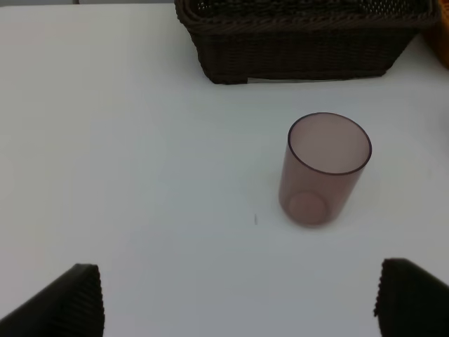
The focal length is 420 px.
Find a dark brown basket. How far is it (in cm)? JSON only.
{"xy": [295, 49], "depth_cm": 48.8}
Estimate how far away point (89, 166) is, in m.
0.44
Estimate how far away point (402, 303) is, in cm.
10.7
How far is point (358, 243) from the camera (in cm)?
40.1
